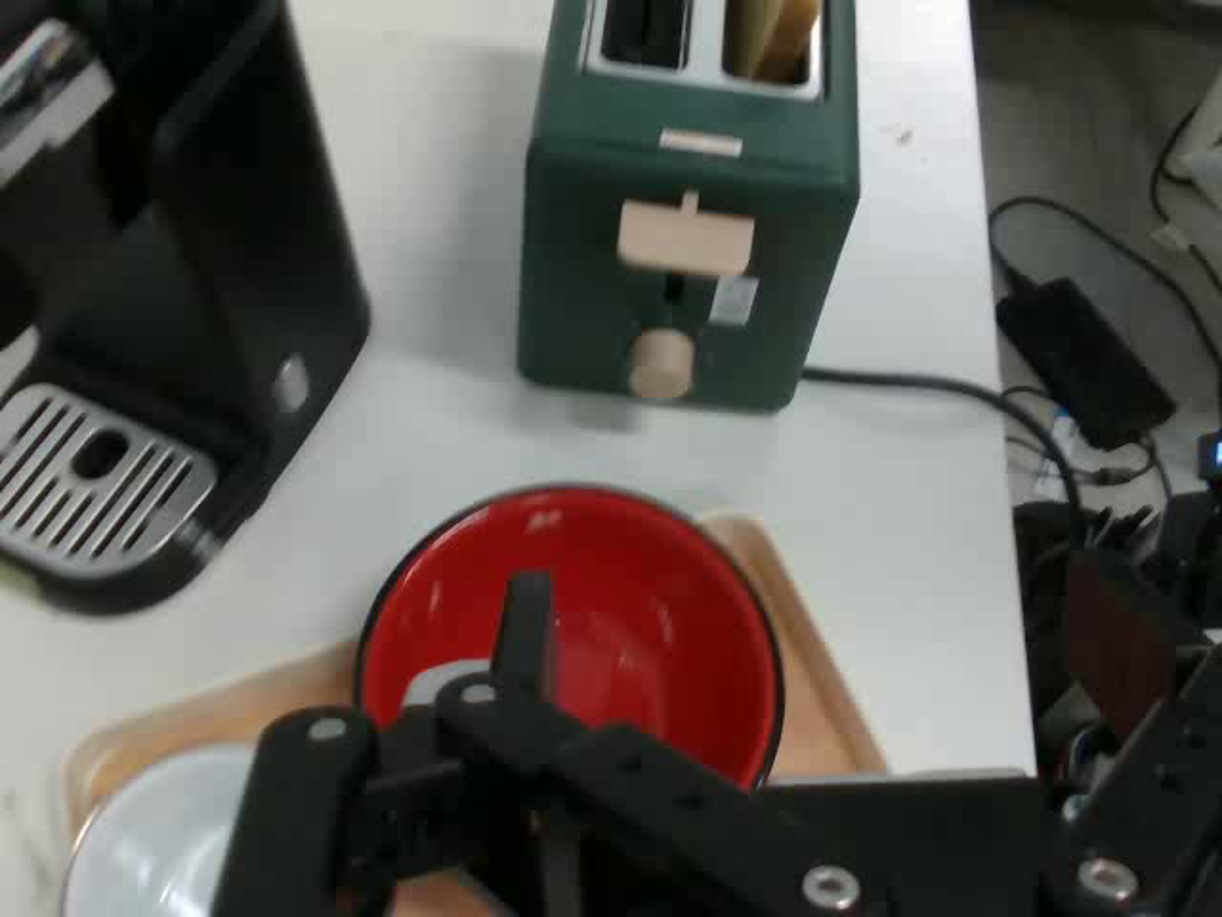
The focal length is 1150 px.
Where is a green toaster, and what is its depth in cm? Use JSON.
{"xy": [694, 190], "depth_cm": 43.0}
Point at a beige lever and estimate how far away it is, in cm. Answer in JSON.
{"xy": [680, 239], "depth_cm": 42.2}
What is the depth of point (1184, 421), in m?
1.291
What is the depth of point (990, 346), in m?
0.589
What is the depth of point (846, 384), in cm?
57.2
